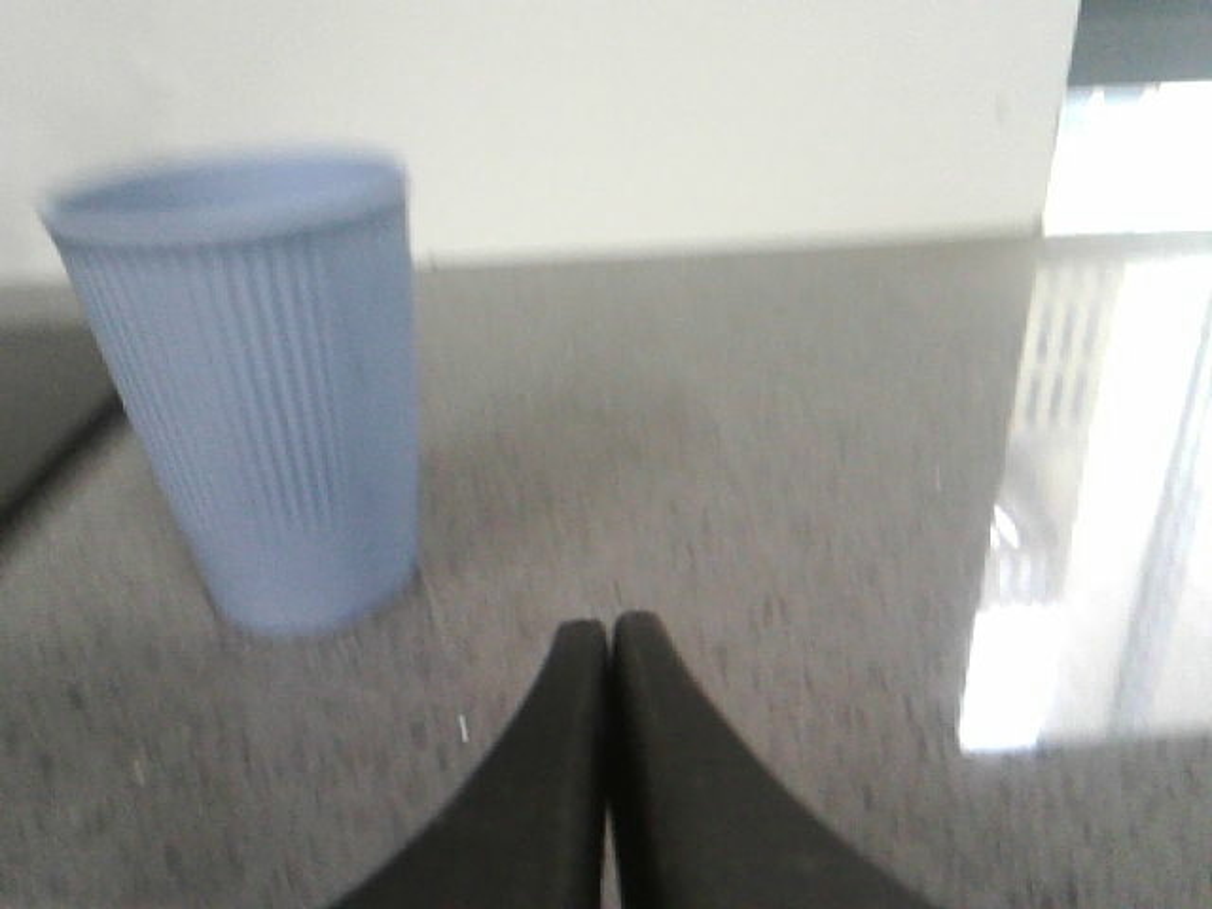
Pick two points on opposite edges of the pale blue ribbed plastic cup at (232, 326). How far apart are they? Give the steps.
True span ≈ 12.8 cm
Opposite edges: (219, 158), (258, 632)
Span in pixels = √((258 − 219)² + (632 − 158)²) = 476 px
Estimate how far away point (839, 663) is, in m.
0.232
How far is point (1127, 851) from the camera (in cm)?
18.1
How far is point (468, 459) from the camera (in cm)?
33.6
